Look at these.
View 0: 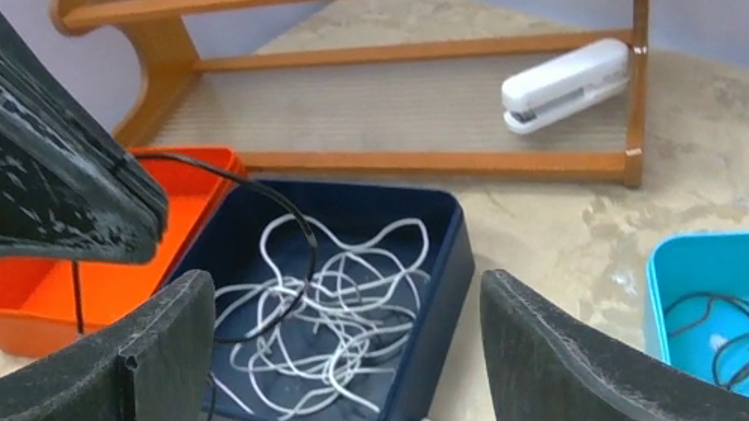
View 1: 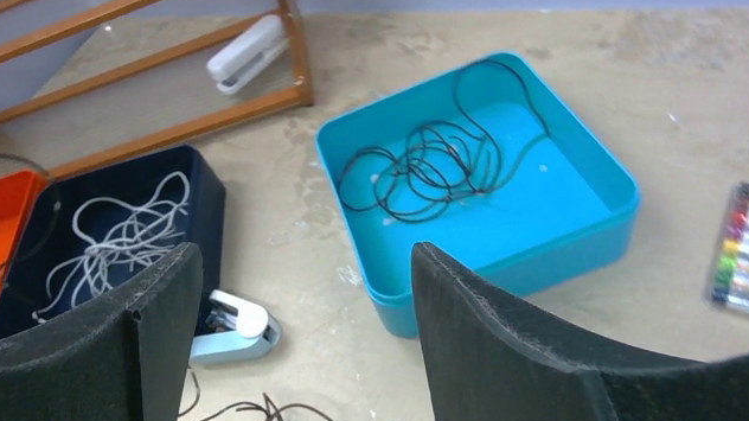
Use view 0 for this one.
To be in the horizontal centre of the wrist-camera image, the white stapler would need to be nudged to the left.
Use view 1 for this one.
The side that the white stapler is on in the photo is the left.
